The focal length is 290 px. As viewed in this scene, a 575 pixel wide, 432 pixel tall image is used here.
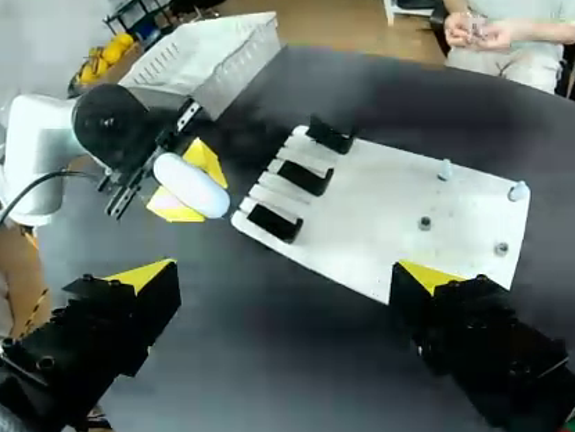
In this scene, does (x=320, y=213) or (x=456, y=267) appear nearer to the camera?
(x=456, y=267)

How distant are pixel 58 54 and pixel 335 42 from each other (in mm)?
3632

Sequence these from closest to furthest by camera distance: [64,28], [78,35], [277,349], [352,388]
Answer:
1. [352,388]
2. [277,349]
3. [64,28]
4. [78,35]

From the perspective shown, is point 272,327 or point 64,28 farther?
point 64,28

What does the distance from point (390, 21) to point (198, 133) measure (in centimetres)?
192.8

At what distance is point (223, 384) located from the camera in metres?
0.258

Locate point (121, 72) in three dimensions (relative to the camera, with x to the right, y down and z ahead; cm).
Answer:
(-159.9, -127.8, 220.5)

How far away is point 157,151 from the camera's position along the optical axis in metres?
0.242

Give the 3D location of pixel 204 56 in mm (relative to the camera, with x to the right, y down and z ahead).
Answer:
(-209, -384, 620)

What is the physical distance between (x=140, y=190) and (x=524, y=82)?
2.714 feet

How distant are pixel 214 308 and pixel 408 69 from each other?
16.26 inches

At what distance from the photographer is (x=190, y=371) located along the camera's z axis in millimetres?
275

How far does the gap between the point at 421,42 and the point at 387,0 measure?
0.398 metres

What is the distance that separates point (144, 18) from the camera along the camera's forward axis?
2820mm

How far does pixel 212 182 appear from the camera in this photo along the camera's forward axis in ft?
0.579

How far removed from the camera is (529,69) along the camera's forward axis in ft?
1.632

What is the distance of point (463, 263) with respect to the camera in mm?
227

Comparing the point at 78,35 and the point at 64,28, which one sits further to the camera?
the point at 78,35

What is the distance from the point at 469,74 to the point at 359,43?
1.650 m

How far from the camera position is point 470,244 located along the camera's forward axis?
0.759ft

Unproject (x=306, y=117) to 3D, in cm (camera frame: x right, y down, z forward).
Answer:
(2.7, -13.7, 39.2)

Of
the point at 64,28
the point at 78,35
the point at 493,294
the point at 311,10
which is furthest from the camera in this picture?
the point at 78,35

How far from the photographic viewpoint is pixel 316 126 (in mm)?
330
